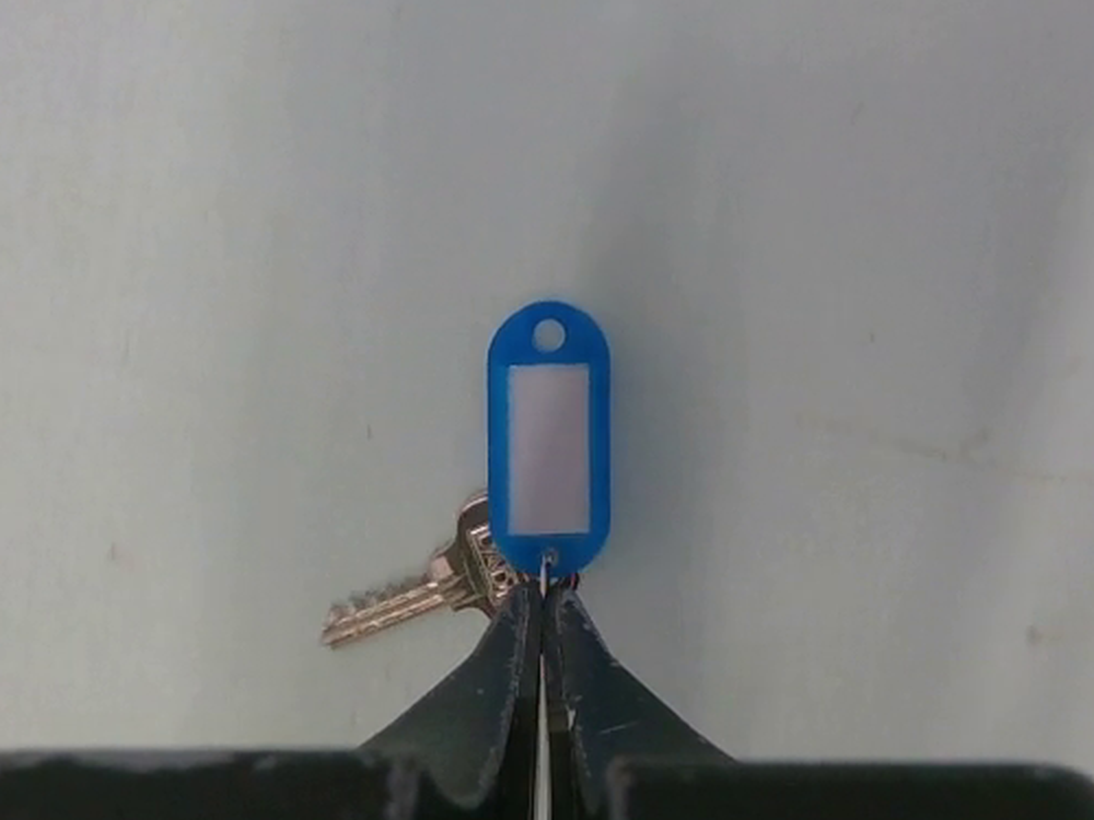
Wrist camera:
Question: Is the silver key @ (464,578) located up or down from the blue-tagged key @ (548,359), as seen in the picture?
Answer: Down.

Question: With an aperture of 1 cm, is the gripper wide enough for the blue-tagged key @ (548,359)? True or false?
Answer: False.

